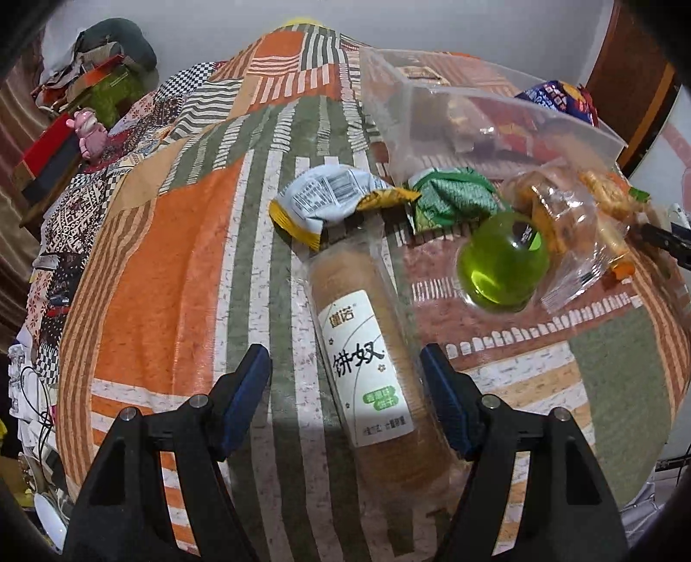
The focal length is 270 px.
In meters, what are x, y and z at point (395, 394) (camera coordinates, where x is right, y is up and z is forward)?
(0.018, -0.042, 0.089)

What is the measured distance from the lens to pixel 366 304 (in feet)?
0.350

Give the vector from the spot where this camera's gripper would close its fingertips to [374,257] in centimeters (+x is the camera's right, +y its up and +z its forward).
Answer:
(1.5, 4.6, 0.7)

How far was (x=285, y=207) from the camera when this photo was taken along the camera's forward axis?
146 mm

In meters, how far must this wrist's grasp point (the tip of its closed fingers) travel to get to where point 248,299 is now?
0.060

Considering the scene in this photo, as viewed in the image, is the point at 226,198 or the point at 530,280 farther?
the point at 226,198

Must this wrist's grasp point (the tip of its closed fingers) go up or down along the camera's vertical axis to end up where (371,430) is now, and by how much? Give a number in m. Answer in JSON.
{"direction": "down", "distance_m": 0.021}

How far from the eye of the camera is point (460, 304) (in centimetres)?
12.8

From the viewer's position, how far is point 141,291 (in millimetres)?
147

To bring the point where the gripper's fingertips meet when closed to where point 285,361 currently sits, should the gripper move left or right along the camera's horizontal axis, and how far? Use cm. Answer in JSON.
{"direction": "left", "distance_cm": 3.0}

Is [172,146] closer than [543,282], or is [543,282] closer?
[543,282]

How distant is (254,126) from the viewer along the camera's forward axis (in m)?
0.226

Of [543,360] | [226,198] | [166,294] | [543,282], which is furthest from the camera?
[226,198]

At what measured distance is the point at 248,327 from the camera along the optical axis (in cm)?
13.2

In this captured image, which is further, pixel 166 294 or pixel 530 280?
pixel 166 294

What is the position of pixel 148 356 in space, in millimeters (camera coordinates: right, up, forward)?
(-118, -46, 121)

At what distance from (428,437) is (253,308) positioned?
0.107m

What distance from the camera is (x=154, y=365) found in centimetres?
11.8

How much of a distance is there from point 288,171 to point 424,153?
0.346ft

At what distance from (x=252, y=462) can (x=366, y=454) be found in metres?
0.054

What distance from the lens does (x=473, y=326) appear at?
4.74 inches

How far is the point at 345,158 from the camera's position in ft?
0.671

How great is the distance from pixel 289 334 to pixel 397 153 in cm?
12.8

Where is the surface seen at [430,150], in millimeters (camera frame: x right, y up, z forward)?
(54, 83, 152)

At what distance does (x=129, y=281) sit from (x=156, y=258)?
0.097ft

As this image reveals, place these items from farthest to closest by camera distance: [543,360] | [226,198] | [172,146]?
[172,146] → [226,198] → [543,360]

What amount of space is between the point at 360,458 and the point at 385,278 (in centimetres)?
8.3
